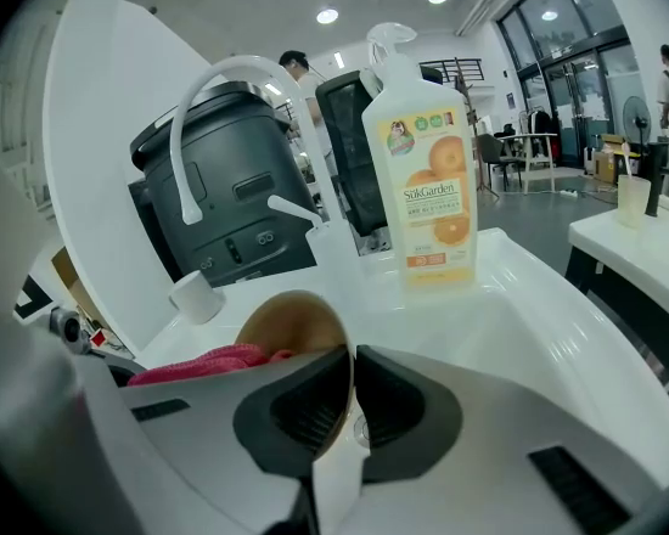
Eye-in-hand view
Is the bowl near (291, 324) in front of the spot at (388, 358), as seen from the camera? Reply YES or NO.

NO

Identify the one closer to the camera: the spot at (223, 274) or the spot at (479, 128). Tell me briefly.

It's the spot at (223, 274).

Any idea how far the spot at (253, 266) is from the bowl near (291, 324)? Tell me briefly.

It comes to 20.8 inches.

Find the distance between the spot at (470, 275) and the camera. Tell me briefly.

Approximately 7.0 inches.

Depth estimate for the spot at (253, 266), please. Tell me briefly.

Maybe 23.8 inches.

Which is closer to where the photo was taken from, the spot at (343, 167) or the spot at (445, 243)? Tell me briefly.

Should be the spot at (445, 243).

